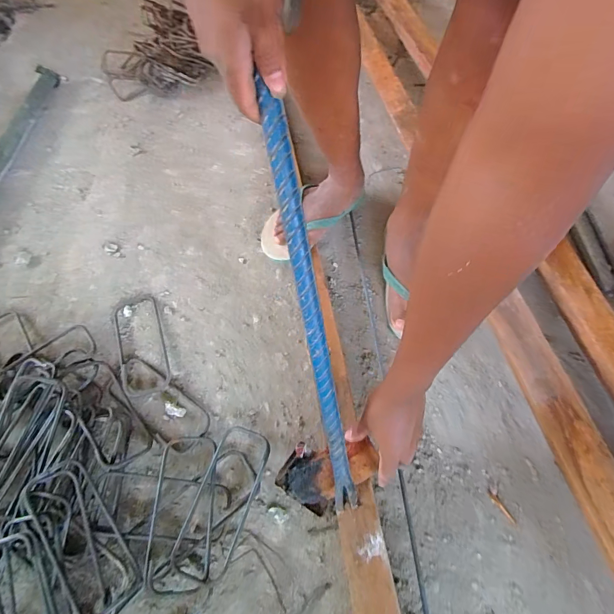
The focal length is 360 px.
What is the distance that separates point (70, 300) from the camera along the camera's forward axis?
0.734 meters

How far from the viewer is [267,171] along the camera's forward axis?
0.883m

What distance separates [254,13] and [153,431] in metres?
0.590

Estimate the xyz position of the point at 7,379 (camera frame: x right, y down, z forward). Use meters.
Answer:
(-0.533, 0.129, 0.649)

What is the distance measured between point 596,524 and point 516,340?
0.251 metres

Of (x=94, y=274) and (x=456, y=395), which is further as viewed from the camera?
(x=94, y=274)

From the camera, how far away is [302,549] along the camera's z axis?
0.526 meters

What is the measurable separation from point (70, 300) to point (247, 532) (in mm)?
559

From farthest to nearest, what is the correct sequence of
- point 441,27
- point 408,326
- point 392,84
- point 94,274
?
point 441,27 > point 392,84 > point 94,274 > point 408,326

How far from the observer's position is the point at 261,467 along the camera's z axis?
555 millimetres

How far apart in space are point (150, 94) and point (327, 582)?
4.077ft

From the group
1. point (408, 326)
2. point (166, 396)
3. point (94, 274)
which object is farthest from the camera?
point (94, 274)

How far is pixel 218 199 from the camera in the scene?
0.851 m

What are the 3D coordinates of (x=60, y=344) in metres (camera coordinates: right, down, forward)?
(-0.465, 0.071, 0.686)

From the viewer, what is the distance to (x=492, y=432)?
58.5cm

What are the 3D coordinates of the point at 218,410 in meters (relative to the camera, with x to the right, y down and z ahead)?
(-0.152, 0.176, 0.622)

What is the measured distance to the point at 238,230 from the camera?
808 millimetres

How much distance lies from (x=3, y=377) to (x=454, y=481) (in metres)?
0.786

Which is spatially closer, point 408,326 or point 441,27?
point 408,326

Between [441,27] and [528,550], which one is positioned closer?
[528,550]

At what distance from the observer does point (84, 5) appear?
1362 millimetres

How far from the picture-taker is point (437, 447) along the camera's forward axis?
582 mm

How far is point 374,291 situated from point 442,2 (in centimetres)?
116.6
